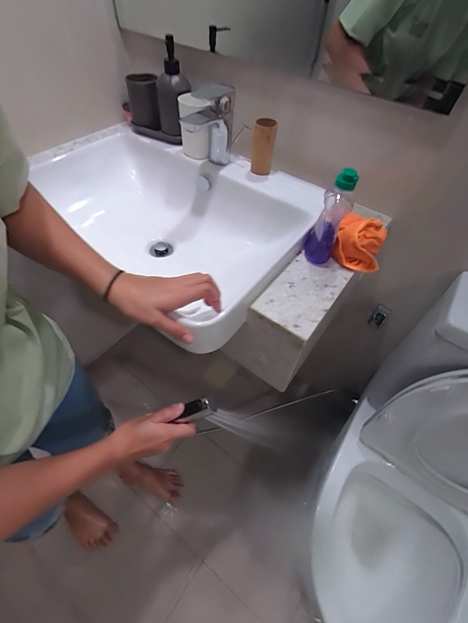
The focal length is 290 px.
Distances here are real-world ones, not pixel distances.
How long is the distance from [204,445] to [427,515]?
0.756m

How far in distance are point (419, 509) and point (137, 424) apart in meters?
0.803

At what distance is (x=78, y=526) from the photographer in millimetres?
960

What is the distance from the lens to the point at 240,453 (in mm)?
1156

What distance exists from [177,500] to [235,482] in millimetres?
221

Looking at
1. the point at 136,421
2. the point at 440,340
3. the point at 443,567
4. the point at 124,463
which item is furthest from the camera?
the point at 124,463

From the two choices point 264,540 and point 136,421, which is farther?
point 264,540

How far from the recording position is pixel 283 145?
76.4 cm

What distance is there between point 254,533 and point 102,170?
48.93 inches

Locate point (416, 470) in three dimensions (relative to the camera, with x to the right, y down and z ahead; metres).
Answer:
(0.461, 0.402, 0.734)

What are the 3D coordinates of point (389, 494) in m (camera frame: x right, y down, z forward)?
(0.450, 0.528, 0.839)

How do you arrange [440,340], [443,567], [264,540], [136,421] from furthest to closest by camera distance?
[264,540]
[443,567]
[440,340]
[136,421]

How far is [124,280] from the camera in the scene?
1.314 ft

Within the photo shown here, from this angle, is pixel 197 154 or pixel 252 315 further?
pixel 197 154

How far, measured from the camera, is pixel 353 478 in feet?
3.063

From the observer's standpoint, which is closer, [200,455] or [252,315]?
[252,315]

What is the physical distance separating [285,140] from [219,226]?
297 millimetres

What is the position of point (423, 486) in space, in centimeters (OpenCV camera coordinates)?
(48.4, 44.7, 74.0)

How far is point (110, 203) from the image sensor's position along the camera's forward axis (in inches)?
30.47

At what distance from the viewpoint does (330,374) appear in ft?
3.867

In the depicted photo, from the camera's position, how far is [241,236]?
0.655m

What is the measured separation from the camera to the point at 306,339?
44.3cm

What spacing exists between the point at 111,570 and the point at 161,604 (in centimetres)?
18.5
